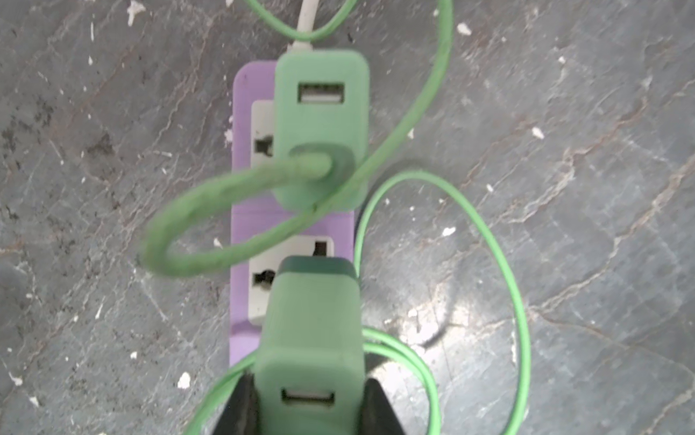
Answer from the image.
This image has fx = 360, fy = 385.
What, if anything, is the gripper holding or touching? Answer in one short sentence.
The gripper is holding a green charger-like block with a rectangular port.
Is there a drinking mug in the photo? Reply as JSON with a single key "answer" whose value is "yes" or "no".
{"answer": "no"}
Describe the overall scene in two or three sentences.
A purple and white power strip lies on a grey, veined, stone-like surface scattered with small white specks. Two green charger-like blocks with rectangular ports are at the strip, one near its top and one near the bottom of the photo. Green cables loop around them.
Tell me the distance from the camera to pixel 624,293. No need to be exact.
Approximately 184 mm
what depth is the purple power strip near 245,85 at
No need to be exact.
Approximately 135 mm
